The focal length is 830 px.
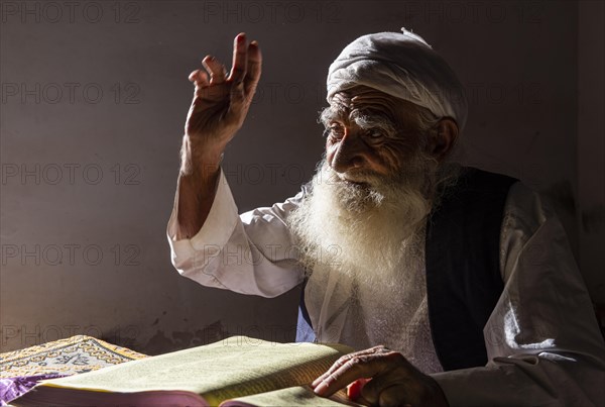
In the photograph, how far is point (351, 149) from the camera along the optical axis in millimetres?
2441

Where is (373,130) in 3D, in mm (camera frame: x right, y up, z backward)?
(209, 213, -2439)

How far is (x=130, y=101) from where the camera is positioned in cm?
465

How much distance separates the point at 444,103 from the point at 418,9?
2379mm

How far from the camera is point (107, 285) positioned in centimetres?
471

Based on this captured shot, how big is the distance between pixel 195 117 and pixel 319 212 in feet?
1.63

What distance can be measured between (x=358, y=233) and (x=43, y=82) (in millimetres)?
2724

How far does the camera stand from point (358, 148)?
8.02 feet

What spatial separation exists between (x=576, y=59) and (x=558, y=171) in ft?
2.15

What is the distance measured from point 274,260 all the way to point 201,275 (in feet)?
0.84

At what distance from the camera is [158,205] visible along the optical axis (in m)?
4.70

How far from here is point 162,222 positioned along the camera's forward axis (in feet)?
15.5

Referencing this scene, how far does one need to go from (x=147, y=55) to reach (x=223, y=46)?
0.43 meters

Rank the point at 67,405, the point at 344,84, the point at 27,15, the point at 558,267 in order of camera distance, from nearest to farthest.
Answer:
1. the point at 67,405
2. the point at 558,267
3. the point at 344,84
4. the point at 27,15

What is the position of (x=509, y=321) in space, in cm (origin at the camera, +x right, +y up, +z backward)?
(50, -29, -202)

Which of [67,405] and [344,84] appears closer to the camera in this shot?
[67,405]

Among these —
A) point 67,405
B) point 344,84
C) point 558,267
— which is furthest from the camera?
point 344,84

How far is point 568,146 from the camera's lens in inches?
191

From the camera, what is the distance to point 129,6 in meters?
4.63

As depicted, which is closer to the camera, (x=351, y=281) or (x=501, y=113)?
(x=351, y=281)

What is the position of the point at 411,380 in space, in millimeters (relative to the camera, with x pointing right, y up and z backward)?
(226, -364, -1713)

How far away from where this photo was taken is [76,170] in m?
4.64

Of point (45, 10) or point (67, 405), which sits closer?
point (67, 405)
